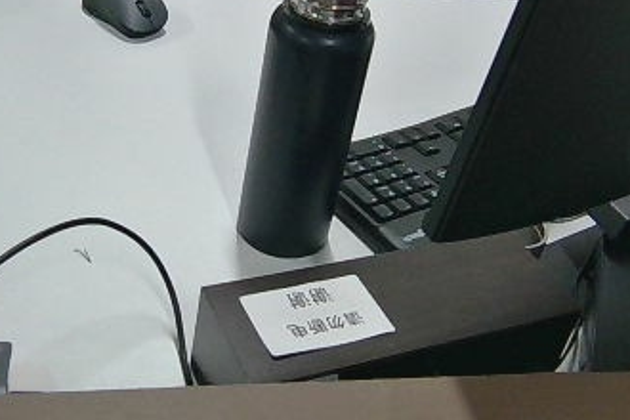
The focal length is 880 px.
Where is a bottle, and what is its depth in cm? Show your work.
Position in the image: (321, 35)
Edge pixels: (261, 87), (355, 109)
Size in the image = sqrt((355 - 261)^2 + (109 - 87)^2) = 97 px
Real size ≈ 6.5 cm
Distance from the camera = focal length * real size / size in the image = 880 * 6.5 / 97 = 59.0 cm
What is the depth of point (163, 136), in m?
0.761
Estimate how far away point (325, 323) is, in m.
0.508
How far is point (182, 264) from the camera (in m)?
0.635
